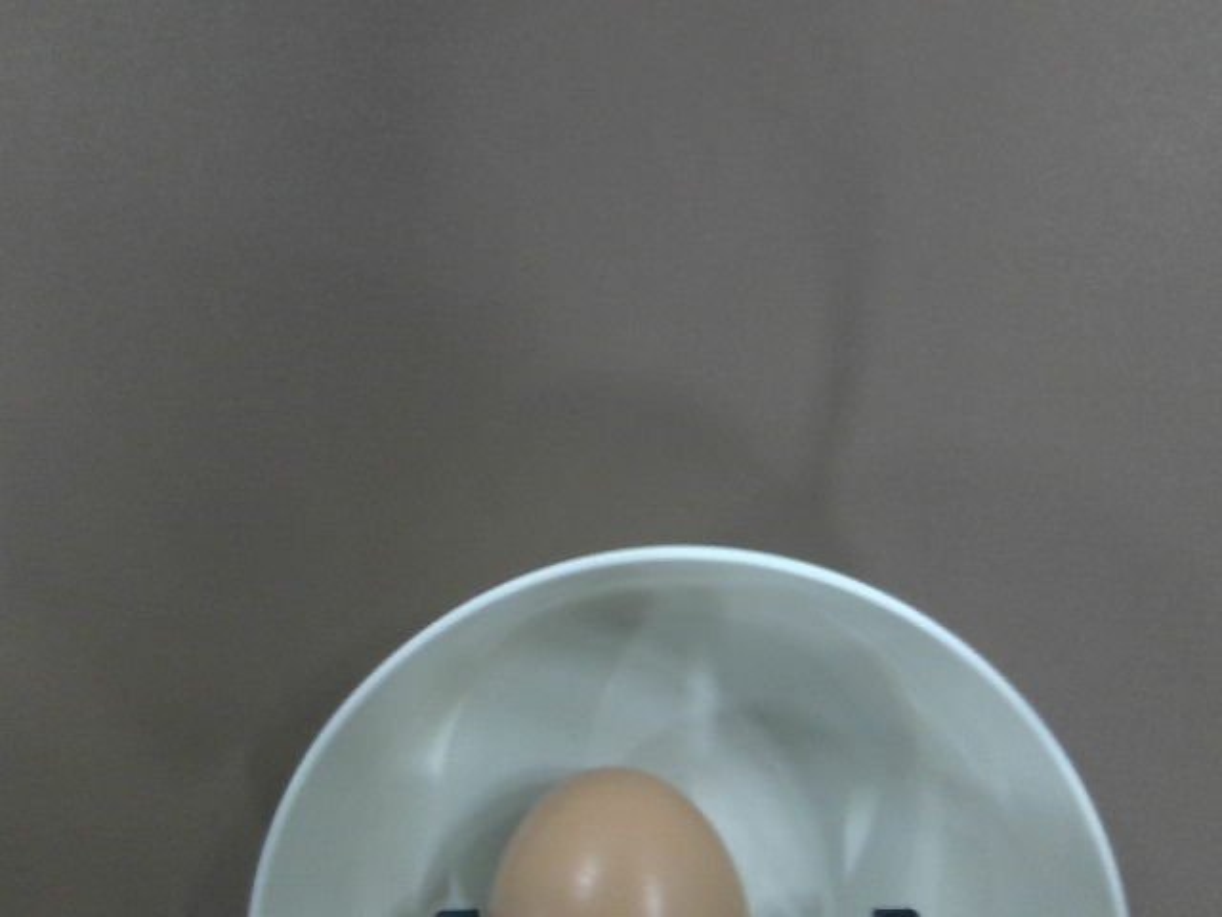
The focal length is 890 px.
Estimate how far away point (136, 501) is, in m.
0.171
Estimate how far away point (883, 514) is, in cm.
16.6
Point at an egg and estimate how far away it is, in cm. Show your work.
Pixel: (613, 845)
Edge pixels: (510, 842), (720, 842)
Apparent span = 720 - 510 = 210 px
Physical span ≈ 3.5 cm
Depth = focal length × physical span / apparent span = 890 × 3.5 / 210 = 14.8 cm
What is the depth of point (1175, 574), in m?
0.164
